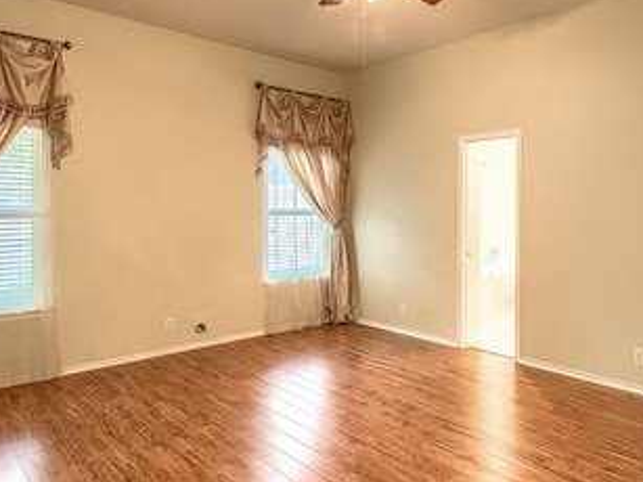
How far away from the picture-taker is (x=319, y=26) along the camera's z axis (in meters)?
4.42

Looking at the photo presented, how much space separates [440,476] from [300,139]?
384 cm

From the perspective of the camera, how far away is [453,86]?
465cm

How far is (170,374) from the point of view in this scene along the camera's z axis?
4.53 meters

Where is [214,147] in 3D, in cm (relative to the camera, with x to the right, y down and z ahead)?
(-96, -96, 520)

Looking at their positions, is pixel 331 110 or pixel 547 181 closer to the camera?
pixel 547 181

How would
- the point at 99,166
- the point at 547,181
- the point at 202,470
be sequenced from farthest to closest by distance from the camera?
the point at 99,166, the point at 547,181, the point at 202,470

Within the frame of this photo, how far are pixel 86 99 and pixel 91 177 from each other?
64 centimetres

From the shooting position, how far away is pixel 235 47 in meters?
5.19

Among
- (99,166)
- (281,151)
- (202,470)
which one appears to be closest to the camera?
(202,470)

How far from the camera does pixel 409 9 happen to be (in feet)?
12.7

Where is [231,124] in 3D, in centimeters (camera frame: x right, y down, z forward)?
(-82, -121, 526)

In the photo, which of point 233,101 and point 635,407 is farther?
point 233,101

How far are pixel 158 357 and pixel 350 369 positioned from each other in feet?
5.79

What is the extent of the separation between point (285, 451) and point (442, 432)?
0.92 metres

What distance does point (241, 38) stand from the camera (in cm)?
494

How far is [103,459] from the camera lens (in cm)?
318

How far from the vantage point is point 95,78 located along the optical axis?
4.58m

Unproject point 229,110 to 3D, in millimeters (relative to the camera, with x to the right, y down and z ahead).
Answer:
(-846, -1355, 5239)

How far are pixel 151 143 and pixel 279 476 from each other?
3218mm

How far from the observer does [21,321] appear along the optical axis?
4455mm

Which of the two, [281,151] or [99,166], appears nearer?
[99,166]

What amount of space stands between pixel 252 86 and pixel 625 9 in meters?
3.66
